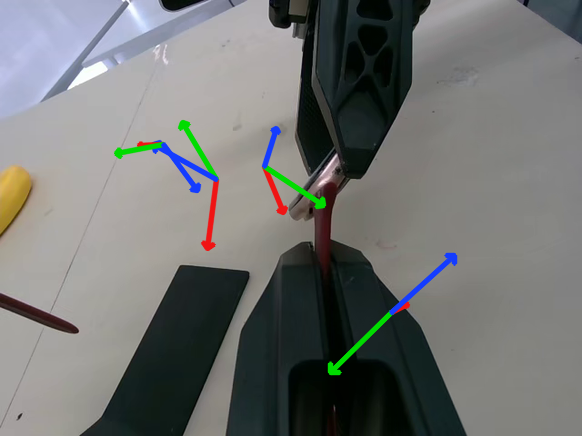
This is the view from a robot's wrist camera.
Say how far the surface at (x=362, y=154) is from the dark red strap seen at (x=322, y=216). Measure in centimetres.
1.9 centimeters
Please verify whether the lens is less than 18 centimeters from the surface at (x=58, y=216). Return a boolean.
False
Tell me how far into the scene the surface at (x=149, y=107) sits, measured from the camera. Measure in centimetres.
43.5 centimeters
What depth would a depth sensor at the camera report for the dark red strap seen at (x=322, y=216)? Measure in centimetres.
9.2 centimeters
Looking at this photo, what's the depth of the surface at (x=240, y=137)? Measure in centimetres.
30.9 centimeters
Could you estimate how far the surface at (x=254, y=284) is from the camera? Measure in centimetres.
21.1 centimeters
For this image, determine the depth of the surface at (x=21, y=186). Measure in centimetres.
40.4 centimeters
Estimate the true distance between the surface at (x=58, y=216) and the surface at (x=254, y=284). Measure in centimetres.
26.9 centimeters
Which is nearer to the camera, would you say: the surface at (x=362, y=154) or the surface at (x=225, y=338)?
The surface at (x=362, y=154)
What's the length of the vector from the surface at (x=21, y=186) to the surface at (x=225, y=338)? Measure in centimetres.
35.5 centimeters
